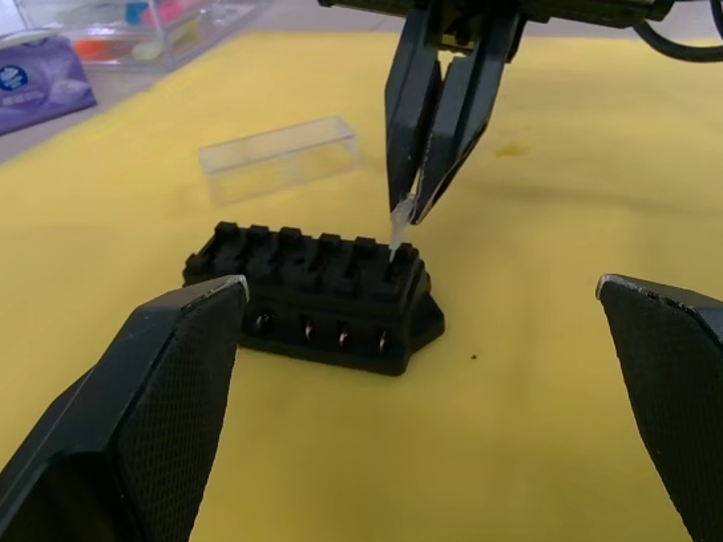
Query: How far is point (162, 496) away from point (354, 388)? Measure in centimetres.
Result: approx. 12.6 centimetres
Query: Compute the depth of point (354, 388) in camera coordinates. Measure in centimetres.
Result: approx. 19.0 centimetres
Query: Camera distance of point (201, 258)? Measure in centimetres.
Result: approx. 19.3 centimetres
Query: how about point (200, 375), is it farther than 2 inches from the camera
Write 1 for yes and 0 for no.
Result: 1
